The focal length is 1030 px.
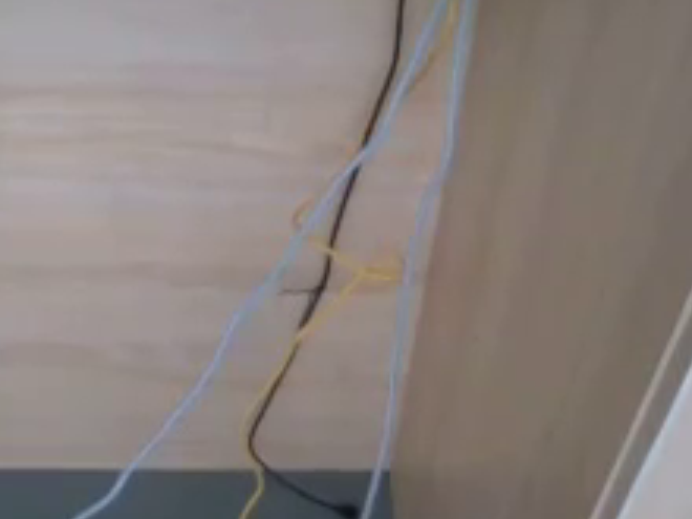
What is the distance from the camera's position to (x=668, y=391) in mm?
466

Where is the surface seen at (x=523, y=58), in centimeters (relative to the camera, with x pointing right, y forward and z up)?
(11.9, 73.0, 13.1)

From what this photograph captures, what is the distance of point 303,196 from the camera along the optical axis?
0.98 meters

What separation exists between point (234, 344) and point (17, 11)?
1.316ft

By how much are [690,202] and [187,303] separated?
2.238ft

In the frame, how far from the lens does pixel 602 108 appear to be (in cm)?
57.5

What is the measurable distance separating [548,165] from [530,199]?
0.159 ft

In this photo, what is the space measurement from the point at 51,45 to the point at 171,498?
54.5 centimetres

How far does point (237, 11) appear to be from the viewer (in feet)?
2.85

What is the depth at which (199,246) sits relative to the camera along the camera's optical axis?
40.14 inches

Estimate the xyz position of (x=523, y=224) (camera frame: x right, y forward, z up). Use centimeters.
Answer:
(11.8, 71.1, 1.9)

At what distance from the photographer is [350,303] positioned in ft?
3.49

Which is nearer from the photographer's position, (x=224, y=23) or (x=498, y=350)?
(x=498, y=350)

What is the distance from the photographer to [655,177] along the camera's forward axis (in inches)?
19.59

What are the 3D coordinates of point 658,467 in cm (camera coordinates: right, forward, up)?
(14.4, 48.3, -9.7)

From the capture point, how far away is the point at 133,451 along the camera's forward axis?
1.21m

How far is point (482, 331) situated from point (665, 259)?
336mm

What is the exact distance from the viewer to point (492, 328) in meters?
0.79

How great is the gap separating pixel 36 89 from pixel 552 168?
46.8 cm
